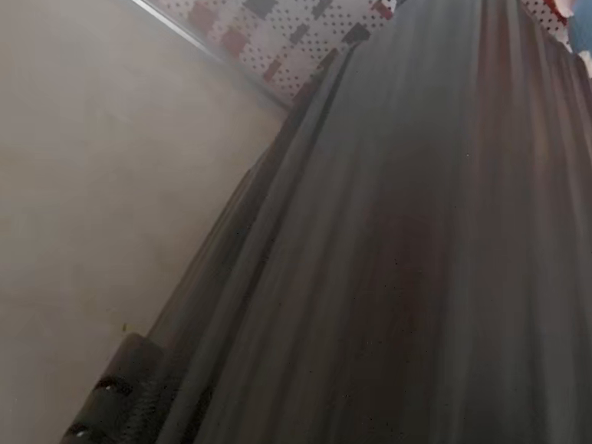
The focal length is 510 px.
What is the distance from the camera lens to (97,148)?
13.01 inches

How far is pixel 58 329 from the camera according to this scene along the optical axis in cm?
26.7

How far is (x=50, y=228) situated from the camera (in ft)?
0.952

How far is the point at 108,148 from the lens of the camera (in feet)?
1.098

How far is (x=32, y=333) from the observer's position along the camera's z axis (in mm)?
260

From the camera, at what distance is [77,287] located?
0.922 ft

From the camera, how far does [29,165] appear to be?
30.1 centimetres

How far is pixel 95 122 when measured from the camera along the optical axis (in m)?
0.339

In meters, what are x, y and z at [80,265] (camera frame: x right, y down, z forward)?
(-0.107, 0.022, 0.288)

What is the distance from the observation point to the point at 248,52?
48.4 cm
